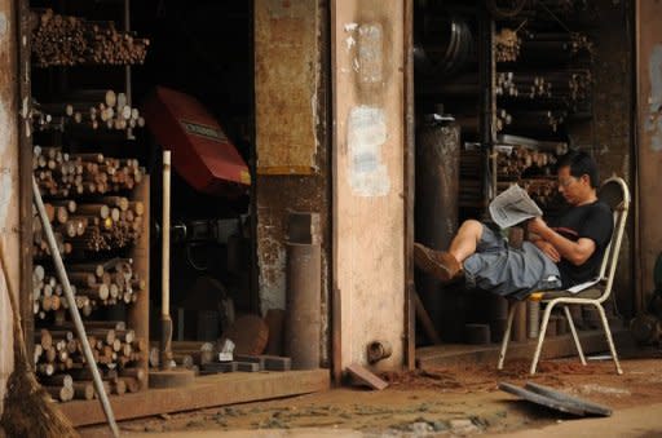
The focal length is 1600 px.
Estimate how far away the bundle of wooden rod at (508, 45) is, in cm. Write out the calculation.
Endpoints: (507, 27), (507, 62)
Real size ≈ 31.3 cm
Size in pixels = 62 − 27 = 35 px
Depth = focal length × real size ÷ size in pixels = 1600 × 31.3 ÷ 35 = 1430.9 cm
